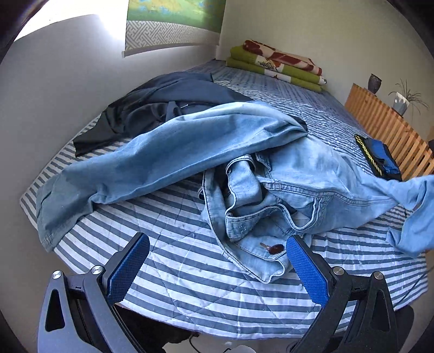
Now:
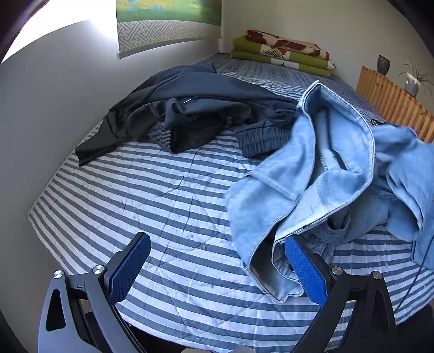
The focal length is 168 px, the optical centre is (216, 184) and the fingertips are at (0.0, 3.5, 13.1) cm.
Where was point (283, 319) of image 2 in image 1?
[263, 303]
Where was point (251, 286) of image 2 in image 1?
[235, 271]
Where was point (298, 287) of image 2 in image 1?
[280, 267]
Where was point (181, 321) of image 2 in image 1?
[171, 302]
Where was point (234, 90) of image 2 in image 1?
[229, 100]
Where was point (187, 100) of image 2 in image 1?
[185, 105]
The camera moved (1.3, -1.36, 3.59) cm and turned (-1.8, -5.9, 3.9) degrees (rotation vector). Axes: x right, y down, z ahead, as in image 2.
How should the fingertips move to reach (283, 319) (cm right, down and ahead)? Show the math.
Same point in image 1: (263, 303)
Lens distortion: too large to triangulate
Estimated depth ≈ 15.1 cm
Right of the camera ≈ 8.6 cm
Down from the camera ≈ 17.5 cm
Offset = (right, down, depth) − fingertips = (8.6, 17.5, 15.1) − (0.0, 3.5, 13.1) = (8.6, 14.0, 2.0) cm
Between the fingers? no
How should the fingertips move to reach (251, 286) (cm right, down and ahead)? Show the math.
Same point in image 1: (235, 271)
Lens distortion: too large to triangulate
Estimated depth ≈ 18.4 cm
Right of the camera ≈ 4.5 cm
Down from the camera ≈ 13.1 cm
Offset = (right, down, depth) − fingertips = (4.5, 13.1, 18.4) − (0.0, 3.5, 13.1) = (4.5, 9.6, 5.3) cm
Between the fingers? no
